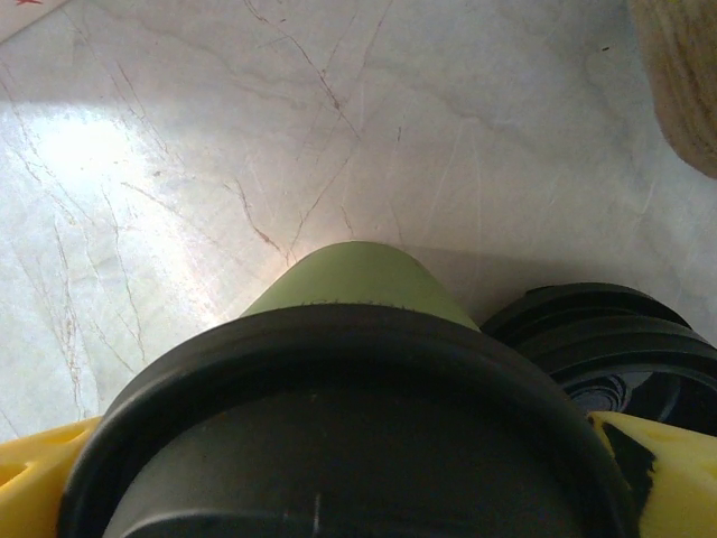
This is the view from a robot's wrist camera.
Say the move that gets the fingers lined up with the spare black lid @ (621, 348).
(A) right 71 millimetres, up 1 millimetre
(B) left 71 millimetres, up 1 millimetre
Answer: A
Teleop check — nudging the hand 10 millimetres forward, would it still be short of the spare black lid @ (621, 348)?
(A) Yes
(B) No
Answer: A
